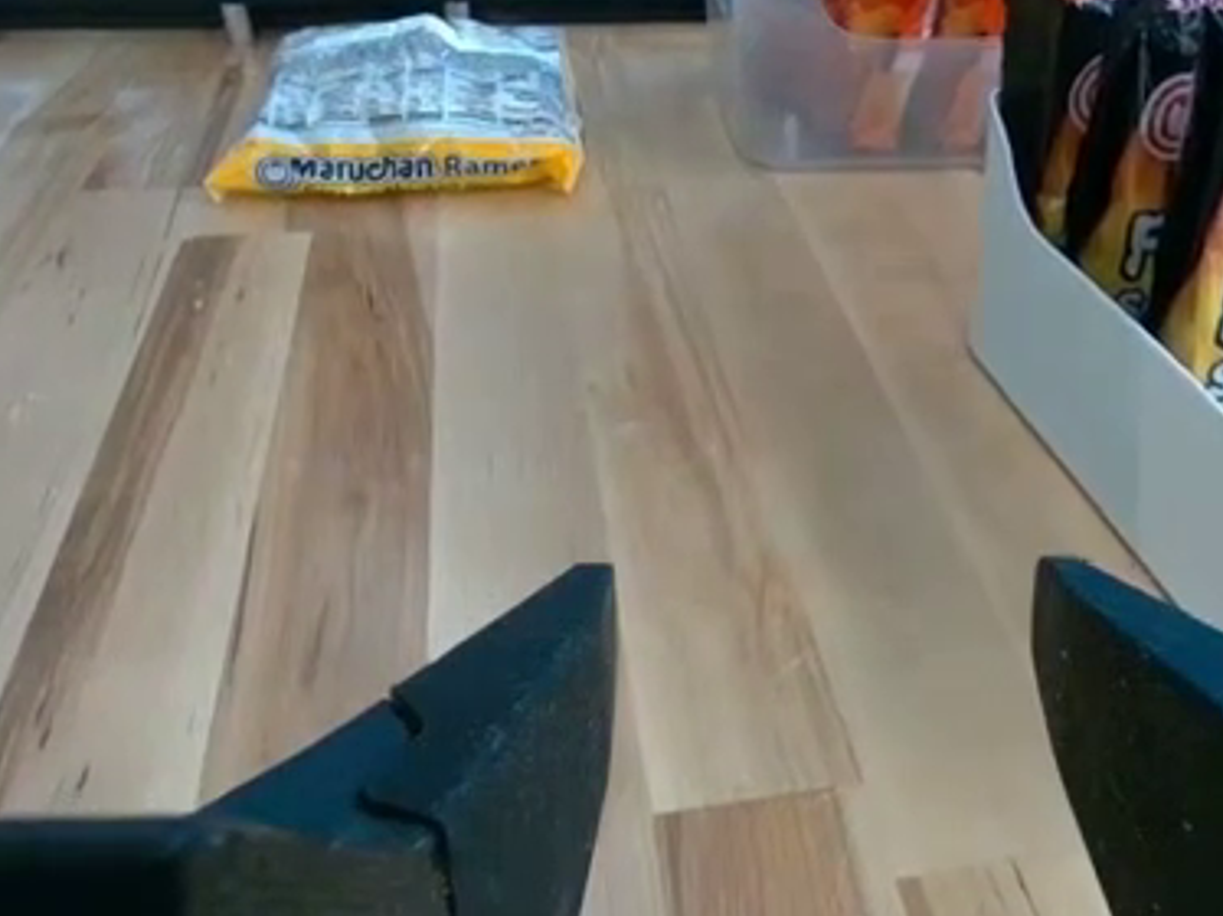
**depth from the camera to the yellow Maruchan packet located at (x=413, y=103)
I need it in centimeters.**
About 41cm

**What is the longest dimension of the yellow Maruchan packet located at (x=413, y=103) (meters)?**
About 0.12m

